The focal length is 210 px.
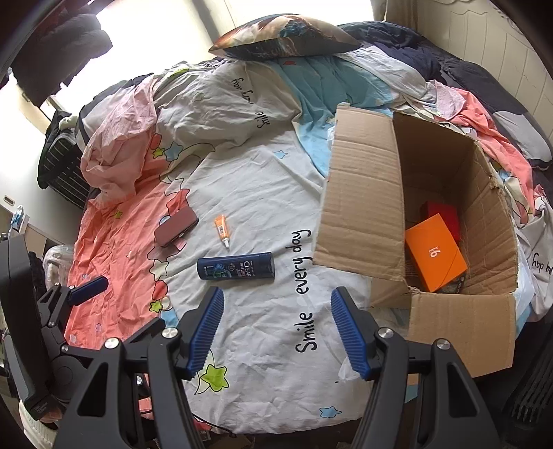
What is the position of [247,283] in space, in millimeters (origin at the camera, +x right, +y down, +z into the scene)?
(-50, 80, 356)

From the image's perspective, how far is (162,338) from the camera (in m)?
0.07

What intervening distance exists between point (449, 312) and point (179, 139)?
0.61m

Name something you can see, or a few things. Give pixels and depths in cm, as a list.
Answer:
- red box (442, 212): 27.9 cm
- maroon case (175, 226): 42.8 cm
- orange box (434, 256): 24.3 cm
- open cardboard box (363, 214): 17.9 cm
- small orange tube (221, 228): 40.9 cm
- dark blue shampoo bottle (236, 266): 34.1 cm

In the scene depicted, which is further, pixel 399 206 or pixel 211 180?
pixel 211 180

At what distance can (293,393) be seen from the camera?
27.0 cm

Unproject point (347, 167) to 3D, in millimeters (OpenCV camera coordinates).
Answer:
(72, -71, 201)

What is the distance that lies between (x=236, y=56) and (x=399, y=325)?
2.289 ft

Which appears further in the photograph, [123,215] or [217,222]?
[123,215]

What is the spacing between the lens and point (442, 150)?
0.819 feet

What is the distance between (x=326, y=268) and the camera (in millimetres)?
341

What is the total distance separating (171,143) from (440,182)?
64.6 cm

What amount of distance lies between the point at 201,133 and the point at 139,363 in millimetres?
529

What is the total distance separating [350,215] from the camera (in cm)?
17.9

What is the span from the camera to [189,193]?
47.3 cm

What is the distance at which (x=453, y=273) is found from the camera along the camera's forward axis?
22.3cm

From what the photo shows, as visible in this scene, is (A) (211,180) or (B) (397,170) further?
(A) (211,180)

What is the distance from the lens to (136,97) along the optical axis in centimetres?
41.5
